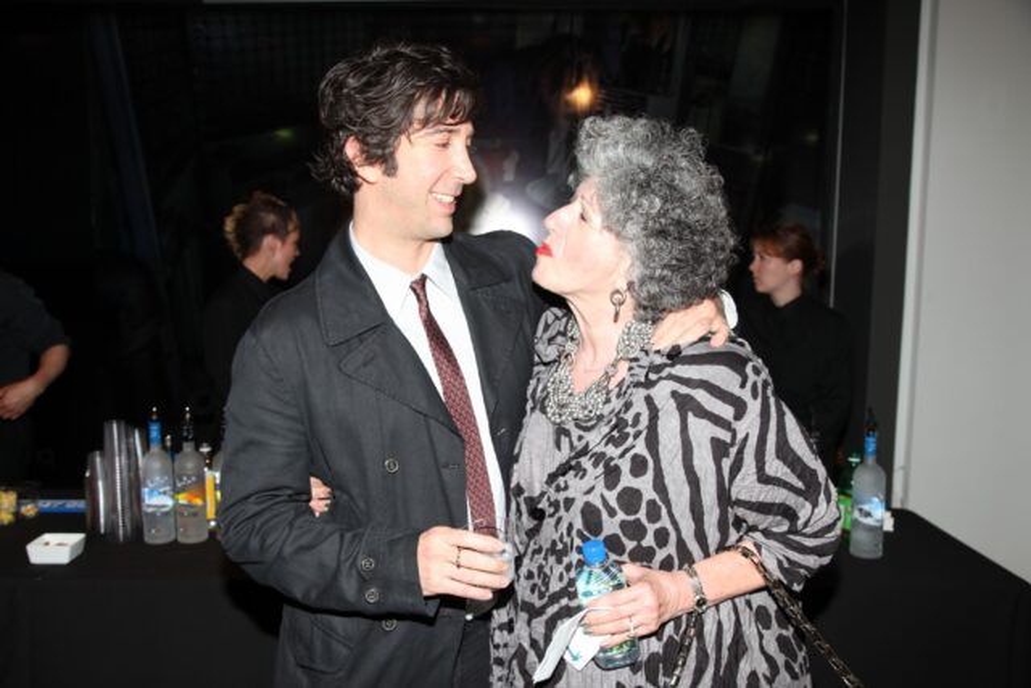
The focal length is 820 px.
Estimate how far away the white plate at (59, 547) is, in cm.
256.2
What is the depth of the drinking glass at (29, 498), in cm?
300.6
